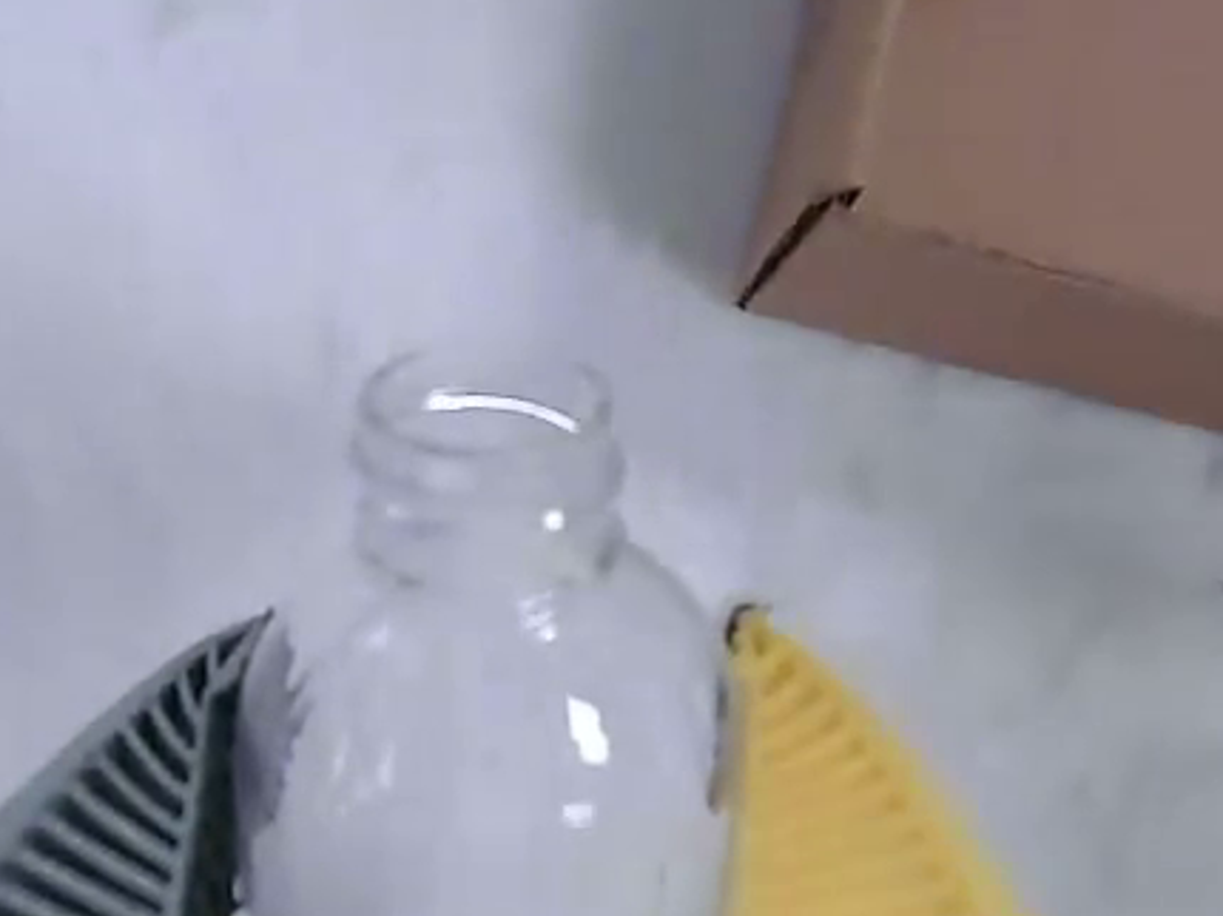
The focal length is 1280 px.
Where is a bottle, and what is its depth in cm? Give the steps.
Location: (422, 906)
Opposite edges: (240, 745), (718, 745)
Size in pixels = 718 - 240 = 478 px
Physical size ≈ 4.2 cm
Depth = focal length · physical size / size in pixels = 1280 · 4.2 / 478 = 11.2 cm
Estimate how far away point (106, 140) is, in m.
0.21
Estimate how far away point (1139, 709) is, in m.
0.19
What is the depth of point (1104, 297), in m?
0.17
